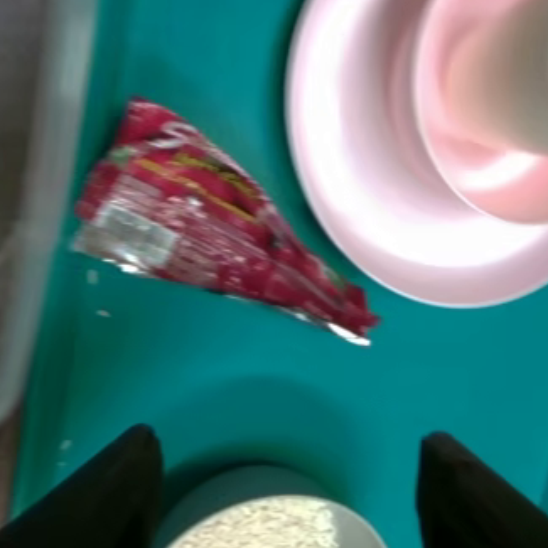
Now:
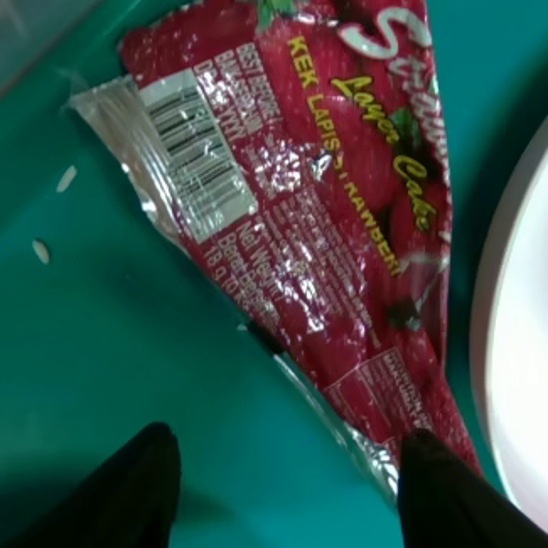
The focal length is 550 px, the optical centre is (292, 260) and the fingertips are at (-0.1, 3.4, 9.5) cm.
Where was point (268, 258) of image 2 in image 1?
[200, 254]
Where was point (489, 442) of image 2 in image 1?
[348, 259]
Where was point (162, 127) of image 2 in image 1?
[113, 231]
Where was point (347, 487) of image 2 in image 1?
[317, 338]
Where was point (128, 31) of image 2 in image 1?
[73, 205]
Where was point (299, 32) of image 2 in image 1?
[140, 157]
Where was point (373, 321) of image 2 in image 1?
[265, 251]
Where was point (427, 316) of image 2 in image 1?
[283, 236]
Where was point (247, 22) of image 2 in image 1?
[116, 170]
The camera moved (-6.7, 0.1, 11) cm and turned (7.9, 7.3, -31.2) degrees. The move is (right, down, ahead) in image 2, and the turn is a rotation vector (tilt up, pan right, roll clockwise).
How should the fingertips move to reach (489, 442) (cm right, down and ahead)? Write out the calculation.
Same point in image 1: (348, 259)
Lens distortion: small
Corrected for the turn = (348, 259) rotated by (-7.9, -7.3, 31.2) degrees = (253, 342)
Disparity in x = 253 − 489 = -236 px
Pixels from centre = 253 − 292 = -39 px
Depth = (focal length × move right − pixels from centre × move ahead) ÷ disparity = (550 × (-6.7) − (-39) × 11) ÷ (-236) = (-3685 − (-429)) ÷ (-236) = -3256 ÷ (-236) = 13.8 cm
Right of the camera = (x − centre x) × depth ÷ focal length = (489 − 292) × 13.8 ÷ 550 = 4.9 cm
Down from the camera = (y − centre y) × depth ÷ focal length = (442 − 260) × 13.8 ÷ 550 = 4.6 cm
From the fingertips = (right, down, depth) − fingertips = (4.9, 4.6, 13.8) − (-0.1, 3.4, 9.5) = (5.0, 1.2, 4.3) cm
Between the fingers? no
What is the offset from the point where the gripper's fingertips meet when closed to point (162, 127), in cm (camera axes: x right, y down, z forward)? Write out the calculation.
Same point in image 1: (113, 231)
Lens distortion: small
Corrected for the turn = (113, 231) rotated by (-7.9, -7.3, 31.2) degrees = (60, 192)
Disparity in x = 60 − 162 = -102 px
Pixels from centre = 60 − 292 = -232 px
Depth = (focal length × move right − pixels from centre × move ahead) ÷ disparity = (550 × (-6.7) − (-232) × 11) ÷ (-102) = (-3685 − (-2552)) ÷ (-102) = -1133 ÷ (-102) = 11.1 cm
Right of the camera = (x − centre x) × depth ÷ focal length = (162 − 292) × 11.1 ÷ 550 = -2.6 cm
Down from the camera = (y − centre y) × depth ÷ focal length = (127 − 260) × 11.1 ÷ 550 = -2.7 cm
From the fingertips = (right, down, depth) − fingertips = (-2.6, -2.7, 11.1) − (-0.1, 3.4, 9.5) = (-2.5, -6.1, 1.6) cm
Between the fingers? no
